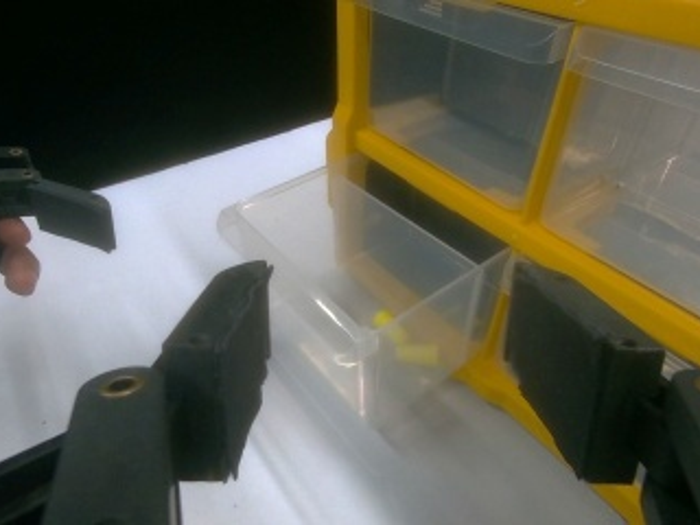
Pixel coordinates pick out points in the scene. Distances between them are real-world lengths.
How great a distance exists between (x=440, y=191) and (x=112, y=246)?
0.531 ft

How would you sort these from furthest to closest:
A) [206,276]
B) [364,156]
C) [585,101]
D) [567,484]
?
[206,276]
[364,156]
[567,484]
[585,101]

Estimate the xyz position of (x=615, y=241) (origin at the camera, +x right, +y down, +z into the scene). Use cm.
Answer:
(10.6, -0.8, 19.0)

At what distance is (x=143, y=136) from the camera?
0.49 metres

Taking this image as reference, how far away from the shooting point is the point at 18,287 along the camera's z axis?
8.72 inches

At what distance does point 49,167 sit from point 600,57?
48.5 centimetres

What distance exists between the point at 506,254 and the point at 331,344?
9.2cm

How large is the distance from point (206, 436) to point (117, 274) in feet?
1.13

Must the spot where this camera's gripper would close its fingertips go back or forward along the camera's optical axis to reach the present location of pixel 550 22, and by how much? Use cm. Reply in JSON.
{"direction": "forward", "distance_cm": 5.1}

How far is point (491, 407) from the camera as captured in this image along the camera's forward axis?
0.914 feet

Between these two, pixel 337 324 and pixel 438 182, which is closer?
pixel 337 324

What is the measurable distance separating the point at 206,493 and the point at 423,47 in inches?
9.88

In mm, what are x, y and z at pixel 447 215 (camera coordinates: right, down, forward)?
(53, -25, 258)

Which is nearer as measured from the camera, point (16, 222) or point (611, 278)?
point (611, 278)

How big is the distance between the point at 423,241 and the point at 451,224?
0.074 feet

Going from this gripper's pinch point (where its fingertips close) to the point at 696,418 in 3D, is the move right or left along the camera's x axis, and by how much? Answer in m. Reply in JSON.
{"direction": "right", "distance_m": 0.035}

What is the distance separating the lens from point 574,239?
20.2 cm

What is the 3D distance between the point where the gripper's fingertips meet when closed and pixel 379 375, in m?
0.11

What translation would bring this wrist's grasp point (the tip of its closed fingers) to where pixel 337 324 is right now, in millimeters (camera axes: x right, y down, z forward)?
(-12, 19, 79)

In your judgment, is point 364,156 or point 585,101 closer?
point 585,101

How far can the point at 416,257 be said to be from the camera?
0.837 feet

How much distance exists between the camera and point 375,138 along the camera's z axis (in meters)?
0.28

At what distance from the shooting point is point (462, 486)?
24.5 cm

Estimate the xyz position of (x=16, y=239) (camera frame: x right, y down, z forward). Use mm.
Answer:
(-158, -11, 222)

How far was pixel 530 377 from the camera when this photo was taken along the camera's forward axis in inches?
3.58

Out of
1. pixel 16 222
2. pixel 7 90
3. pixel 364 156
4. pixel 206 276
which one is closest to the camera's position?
pixel 16 222

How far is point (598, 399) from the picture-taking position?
71mm
